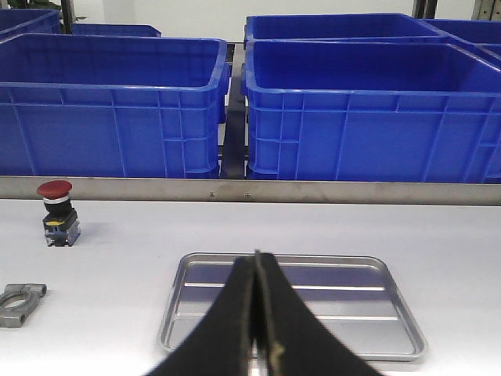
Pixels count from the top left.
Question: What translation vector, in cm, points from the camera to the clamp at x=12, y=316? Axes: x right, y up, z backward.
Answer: [-21.6, -12.6, -35.6]

